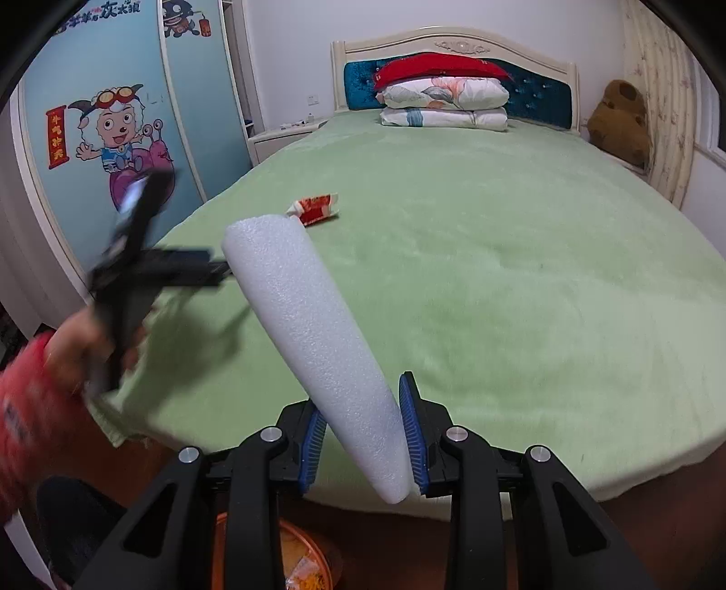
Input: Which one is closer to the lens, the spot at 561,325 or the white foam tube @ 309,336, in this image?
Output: the white foam tube @ 309,336
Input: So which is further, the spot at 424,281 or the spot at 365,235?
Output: the spot at 365,235
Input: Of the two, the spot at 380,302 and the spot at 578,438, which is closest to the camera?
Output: the spot at 578,438
